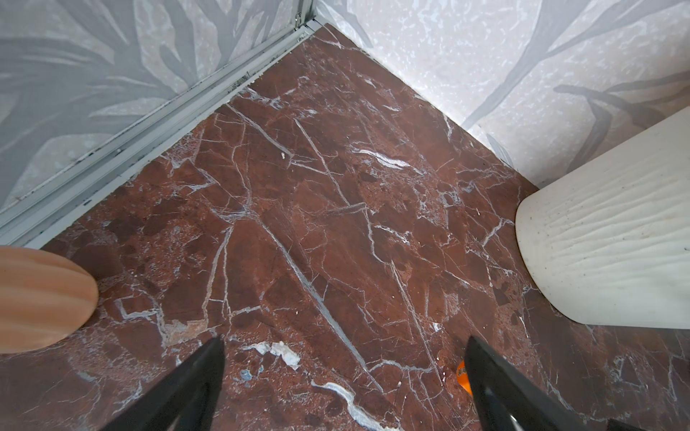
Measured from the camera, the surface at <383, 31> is 456 millimetres away.
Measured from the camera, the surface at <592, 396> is 345 millimetres away.
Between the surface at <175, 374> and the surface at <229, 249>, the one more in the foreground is the surface at <175, 374>.
